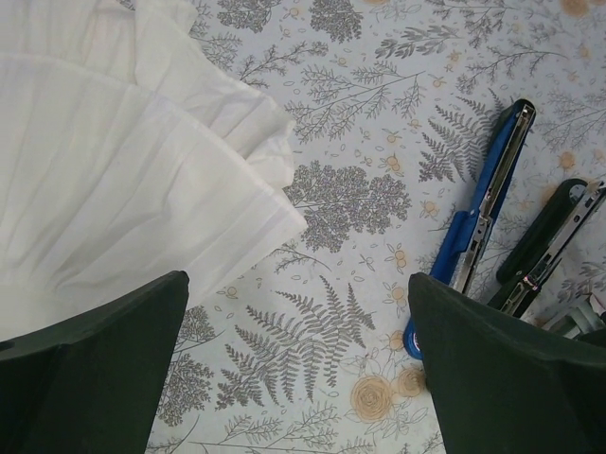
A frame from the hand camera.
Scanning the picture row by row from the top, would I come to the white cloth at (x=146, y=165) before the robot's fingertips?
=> Yes
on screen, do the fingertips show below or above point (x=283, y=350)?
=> Above
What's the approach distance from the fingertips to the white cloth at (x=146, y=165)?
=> 147 mm
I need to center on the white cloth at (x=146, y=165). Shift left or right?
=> Left
